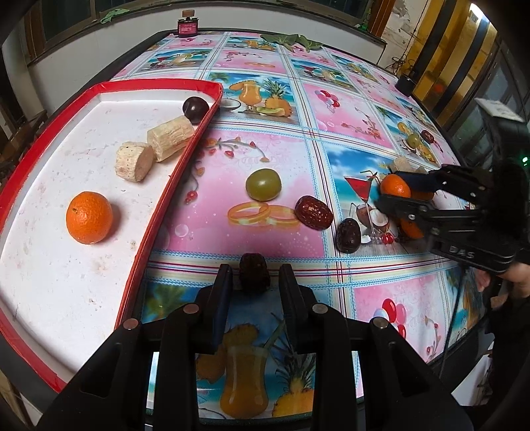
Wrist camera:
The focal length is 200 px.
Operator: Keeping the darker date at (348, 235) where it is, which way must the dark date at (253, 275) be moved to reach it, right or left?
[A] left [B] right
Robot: B
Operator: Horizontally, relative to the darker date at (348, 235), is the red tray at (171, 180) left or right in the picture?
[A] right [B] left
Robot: B
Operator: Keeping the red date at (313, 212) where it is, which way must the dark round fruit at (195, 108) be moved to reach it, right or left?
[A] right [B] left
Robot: A
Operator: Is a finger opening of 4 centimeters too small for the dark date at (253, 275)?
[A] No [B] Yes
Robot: A
